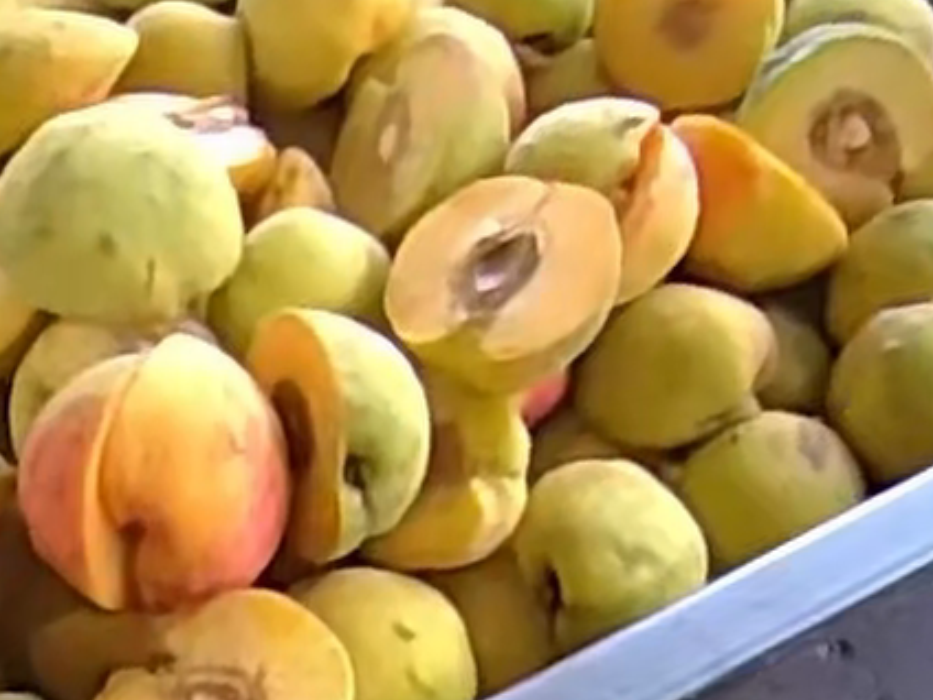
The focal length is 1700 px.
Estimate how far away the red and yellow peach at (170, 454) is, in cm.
40.5
